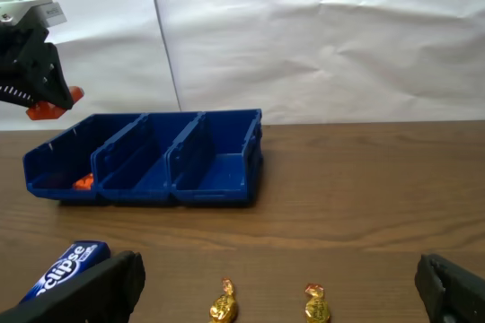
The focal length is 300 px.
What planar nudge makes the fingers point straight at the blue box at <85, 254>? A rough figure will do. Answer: 21 cm left and 15 cm down should do it.
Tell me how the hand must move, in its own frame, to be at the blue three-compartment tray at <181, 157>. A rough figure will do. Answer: The fingertips will meet the blue three-compartment tray at <181, 157> after a gripper-frame move of 14 cm left, 10 cm down and 27 cm forward.
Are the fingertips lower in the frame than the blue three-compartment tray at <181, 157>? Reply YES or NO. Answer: YES.
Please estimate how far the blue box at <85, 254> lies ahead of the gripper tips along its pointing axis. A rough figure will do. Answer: Approximately 14 cm.
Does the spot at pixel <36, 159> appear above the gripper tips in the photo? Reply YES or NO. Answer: YES.
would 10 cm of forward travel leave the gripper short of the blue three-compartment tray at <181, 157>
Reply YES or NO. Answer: YES.
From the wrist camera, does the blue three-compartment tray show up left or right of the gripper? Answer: Left.
